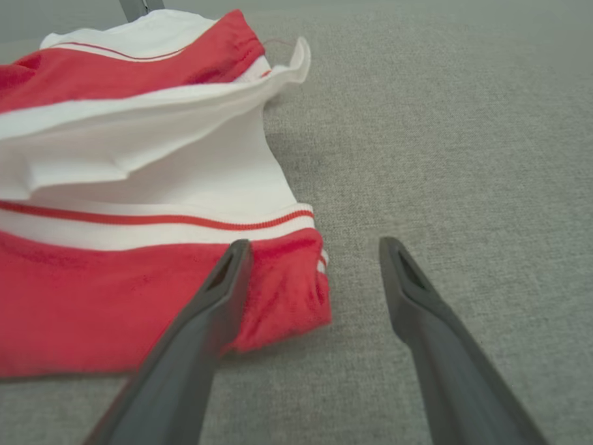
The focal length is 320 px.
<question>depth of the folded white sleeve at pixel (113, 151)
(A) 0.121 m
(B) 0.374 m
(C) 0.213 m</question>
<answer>A</answer>
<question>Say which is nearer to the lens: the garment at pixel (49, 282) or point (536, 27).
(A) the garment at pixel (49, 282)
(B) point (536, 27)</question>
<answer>A</answer>
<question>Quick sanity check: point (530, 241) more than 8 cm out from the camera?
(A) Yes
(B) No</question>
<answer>A</answer>
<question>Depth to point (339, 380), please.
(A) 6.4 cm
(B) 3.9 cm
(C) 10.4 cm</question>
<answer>C</answer>
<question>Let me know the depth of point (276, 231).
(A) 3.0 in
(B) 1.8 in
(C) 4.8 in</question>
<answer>C</answer>
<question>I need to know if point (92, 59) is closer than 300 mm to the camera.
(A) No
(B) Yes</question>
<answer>B</answer>
